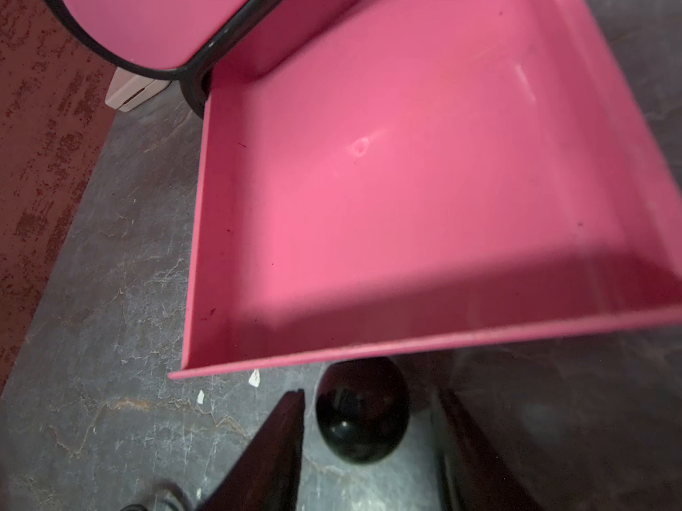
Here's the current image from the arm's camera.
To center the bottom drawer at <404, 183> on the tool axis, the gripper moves 0.7 inches right and 2.0 inches up.
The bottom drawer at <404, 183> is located 3.1 inches from the end effector's fingertips.
